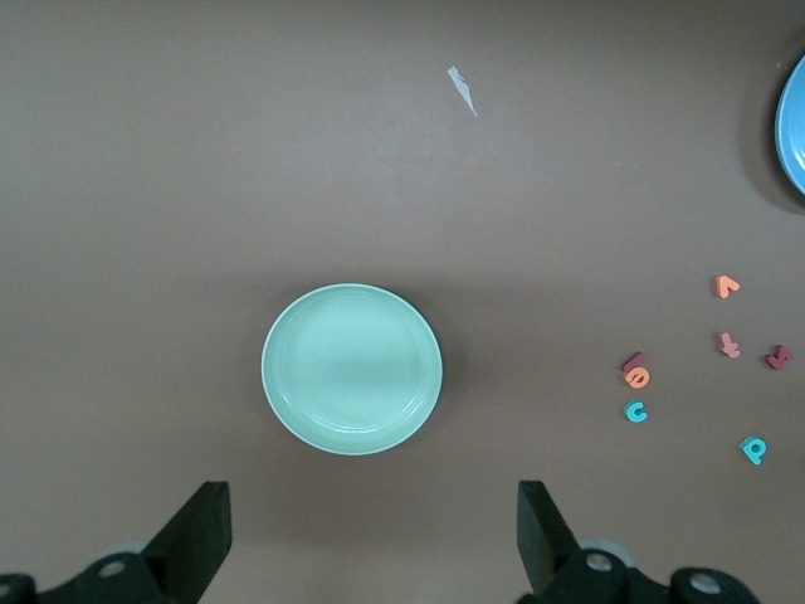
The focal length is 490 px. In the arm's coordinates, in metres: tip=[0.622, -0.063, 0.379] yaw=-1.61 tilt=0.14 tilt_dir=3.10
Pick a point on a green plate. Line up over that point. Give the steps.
Green plate: pixel (350, 352)
Going straight down, the gripper lands at: (396, 284)
Offset right in the picture ≈ -0.054 m
Offset up in the picture ≈ -0.076 m
Picture right, in the arm's axes = (cos(yaw), sin(yaw)) = (cos(-1.61), sin(-1.61)) = (-0.039, -0.999)
Picture up, in the arm's axes = (-sin(yaw), cos(yaw)) = (0.999, -0.039)
Move = offset right · picture right + offset up · picture up = -0.054 · (-0.039, -0.999) + (-0.076) · (0.999, -0.039) = (-0.074, 0.057) m
Target = tip + move = (0.622, -0.063) + (-0.074, 0.057) = (0.548, -0.006) m
Length of the move = √((-0.074)² + 0.057²) = 0.093 m
Already lined up (within 0.02 m)? 0.093 ≥ 0.02, so no
